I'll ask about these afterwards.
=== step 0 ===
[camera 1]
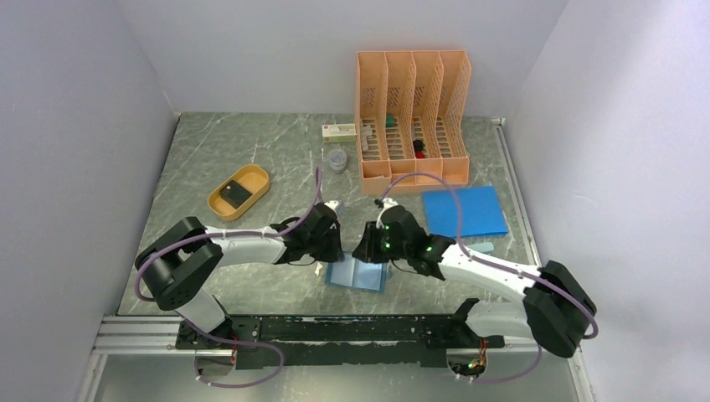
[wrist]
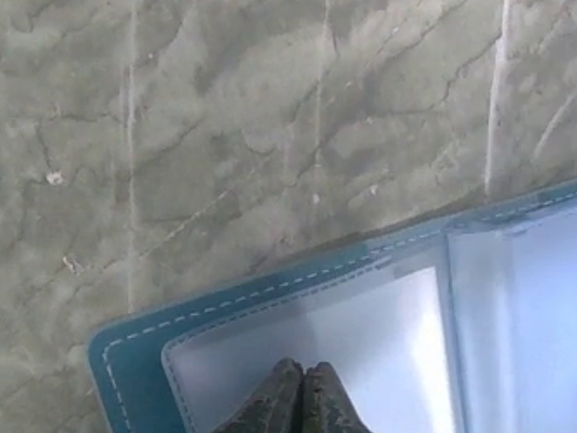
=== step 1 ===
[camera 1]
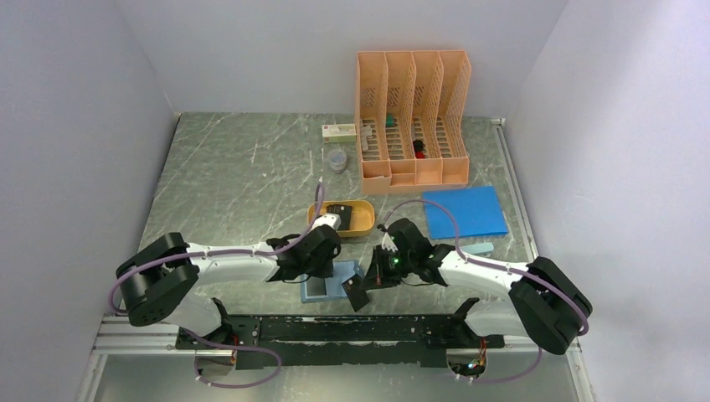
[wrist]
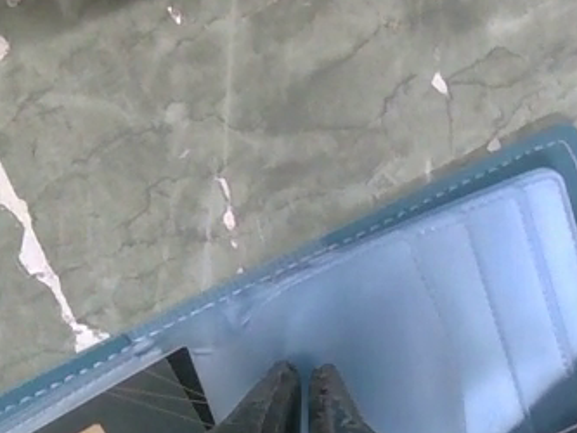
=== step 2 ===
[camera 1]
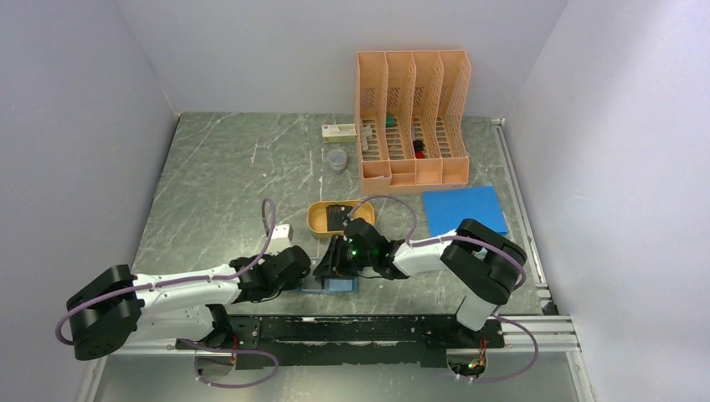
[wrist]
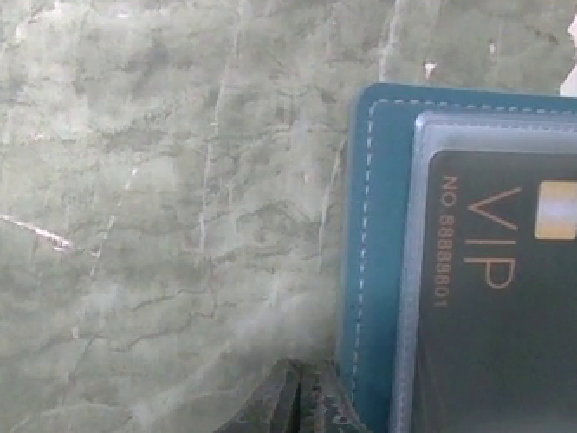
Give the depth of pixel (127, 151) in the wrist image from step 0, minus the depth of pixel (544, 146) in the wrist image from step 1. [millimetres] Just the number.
-25

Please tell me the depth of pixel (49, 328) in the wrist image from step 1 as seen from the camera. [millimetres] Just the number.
145

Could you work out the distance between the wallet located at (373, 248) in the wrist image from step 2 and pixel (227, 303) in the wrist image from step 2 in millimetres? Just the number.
30

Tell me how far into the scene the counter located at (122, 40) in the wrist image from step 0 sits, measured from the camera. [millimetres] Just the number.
128

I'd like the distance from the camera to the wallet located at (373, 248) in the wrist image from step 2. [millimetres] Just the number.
146

